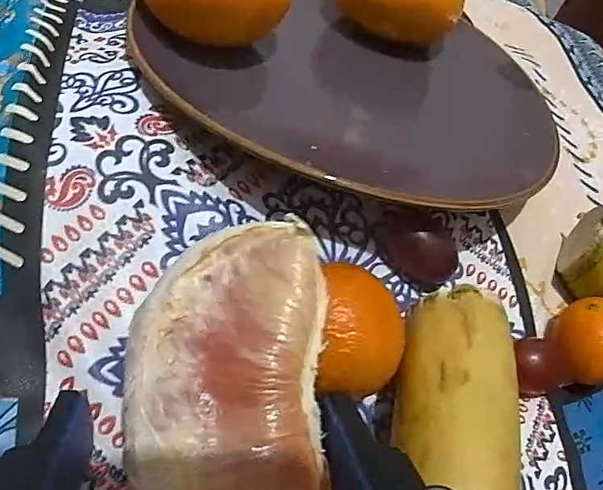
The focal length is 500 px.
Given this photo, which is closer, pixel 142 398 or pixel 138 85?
pixel 142 398

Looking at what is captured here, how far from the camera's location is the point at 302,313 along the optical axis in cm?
11.2

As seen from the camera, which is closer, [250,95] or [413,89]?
[250,95]

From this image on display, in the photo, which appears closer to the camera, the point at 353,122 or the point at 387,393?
the point at 387,393

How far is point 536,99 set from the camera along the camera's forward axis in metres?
0.224

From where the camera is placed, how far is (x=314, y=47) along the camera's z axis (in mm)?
216

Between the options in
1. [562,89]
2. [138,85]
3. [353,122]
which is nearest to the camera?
[138,85]

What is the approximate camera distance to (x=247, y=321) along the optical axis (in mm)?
109

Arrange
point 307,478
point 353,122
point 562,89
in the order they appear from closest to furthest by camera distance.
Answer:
point 307,478, point 353,122, point 562,89

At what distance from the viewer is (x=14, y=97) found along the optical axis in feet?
0.466

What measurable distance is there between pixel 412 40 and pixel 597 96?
0.189 metres

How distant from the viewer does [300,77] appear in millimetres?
198

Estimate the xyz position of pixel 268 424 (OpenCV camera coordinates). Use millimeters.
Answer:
(-6, 39, 104)

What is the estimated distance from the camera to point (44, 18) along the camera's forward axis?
168 mm

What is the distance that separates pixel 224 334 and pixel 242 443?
0.025 m

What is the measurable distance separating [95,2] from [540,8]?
462mm

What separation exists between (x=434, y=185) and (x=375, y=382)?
0.252 feet

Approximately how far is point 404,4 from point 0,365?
218mm

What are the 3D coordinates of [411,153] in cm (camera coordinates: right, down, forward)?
(4.3, -3.5, 18.8)

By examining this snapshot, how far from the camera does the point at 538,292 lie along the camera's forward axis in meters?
0.182

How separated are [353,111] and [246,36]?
51mm

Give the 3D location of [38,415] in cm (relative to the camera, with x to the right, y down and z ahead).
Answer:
(-6.5, 4.3, 10.8)

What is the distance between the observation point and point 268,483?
0.323 feet
